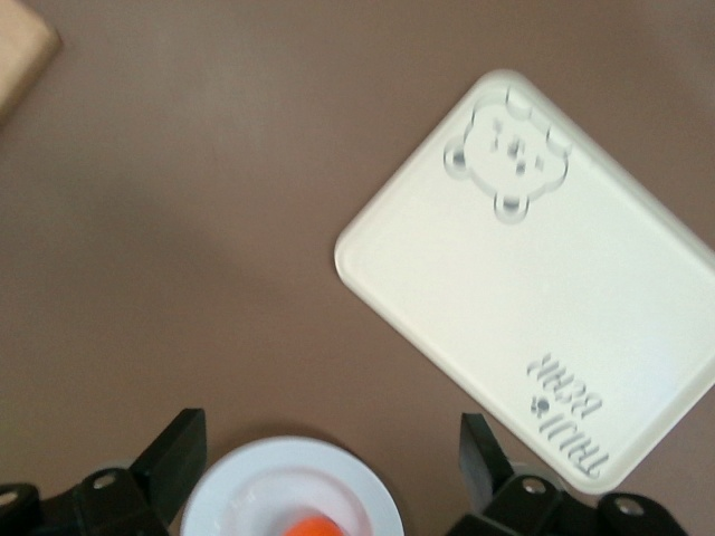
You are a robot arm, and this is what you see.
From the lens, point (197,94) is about 0.442 metres away.
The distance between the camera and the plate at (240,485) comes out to 0.438 metres.
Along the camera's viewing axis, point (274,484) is 0.444 metres out.
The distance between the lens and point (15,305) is 0.451 metres.
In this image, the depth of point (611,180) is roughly 0.437 metres.
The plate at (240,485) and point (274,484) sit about 0.034 metres from each other.
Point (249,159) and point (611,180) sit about 0.370 metres from each other.
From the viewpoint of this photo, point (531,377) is 0.444 metres away.
